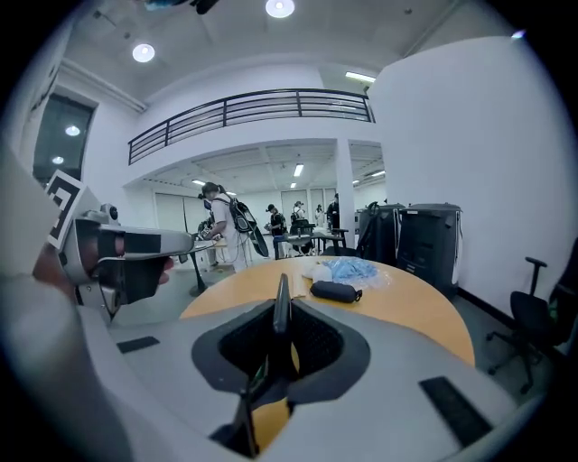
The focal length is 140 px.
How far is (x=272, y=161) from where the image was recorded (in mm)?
3166

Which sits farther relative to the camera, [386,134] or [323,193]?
[323,193]

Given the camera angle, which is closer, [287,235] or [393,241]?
[393,241]

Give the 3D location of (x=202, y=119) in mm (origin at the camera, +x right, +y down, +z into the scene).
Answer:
(-1672, -2187, 1949)

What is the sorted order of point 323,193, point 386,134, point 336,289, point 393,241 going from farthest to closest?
point 323,193, point 386,134, point 393,241, point 336,289

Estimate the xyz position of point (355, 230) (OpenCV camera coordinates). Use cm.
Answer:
(122.2, -1.7, 234.8)

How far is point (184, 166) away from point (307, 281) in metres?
3.569

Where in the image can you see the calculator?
(279, 306)

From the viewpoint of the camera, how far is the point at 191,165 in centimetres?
256.4

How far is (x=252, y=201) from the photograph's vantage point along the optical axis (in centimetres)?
465.5

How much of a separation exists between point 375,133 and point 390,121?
16.95 inches

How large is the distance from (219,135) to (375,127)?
289.5 cm

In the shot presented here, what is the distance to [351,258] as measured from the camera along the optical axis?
0.664 meters

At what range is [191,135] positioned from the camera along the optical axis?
2002 mm

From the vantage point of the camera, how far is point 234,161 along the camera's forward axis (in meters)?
2.811

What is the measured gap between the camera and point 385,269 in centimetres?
57.2

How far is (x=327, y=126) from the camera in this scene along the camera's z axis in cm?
199.2

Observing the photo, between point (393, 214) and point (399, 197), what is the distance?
59.7 centimetres
